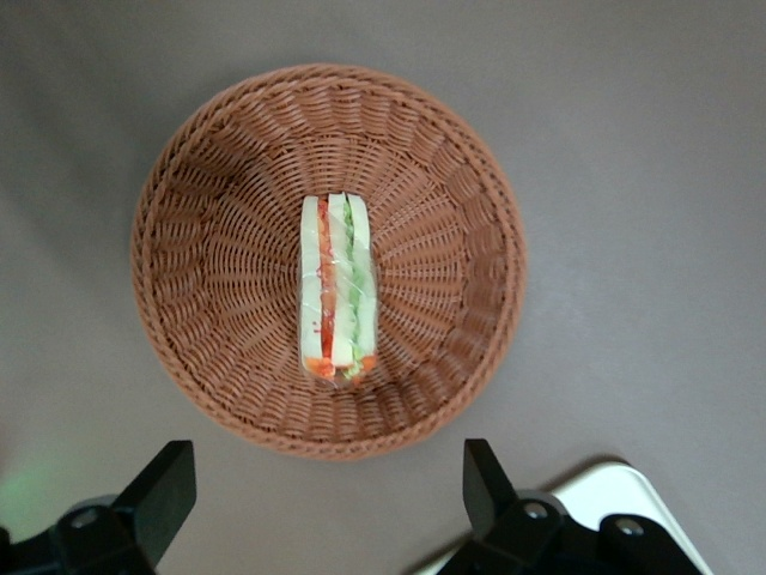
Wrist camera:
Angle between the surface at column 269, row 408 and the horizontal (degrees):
59
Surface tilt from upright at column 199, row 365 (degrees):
29
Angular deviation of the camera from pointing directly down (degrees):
11
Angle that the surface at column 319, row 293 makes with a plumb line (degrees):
43
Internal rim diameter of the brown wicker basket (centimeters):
27.1
